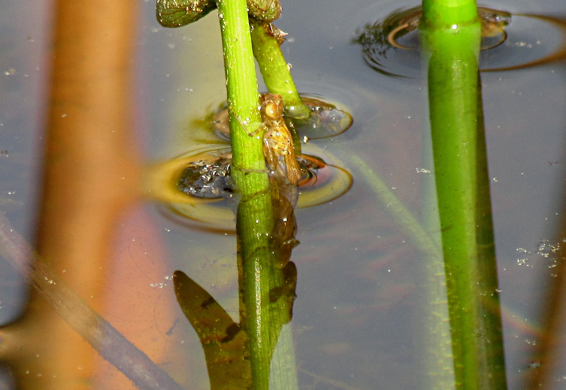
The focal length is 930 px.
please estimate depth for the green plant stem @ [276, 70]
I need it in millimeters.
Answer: The green plant stem @ [276, 70] sits about 168 millimeters away.
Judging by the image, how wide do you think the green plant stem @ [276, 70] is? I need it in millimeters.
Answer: Close to 5 millimeters.
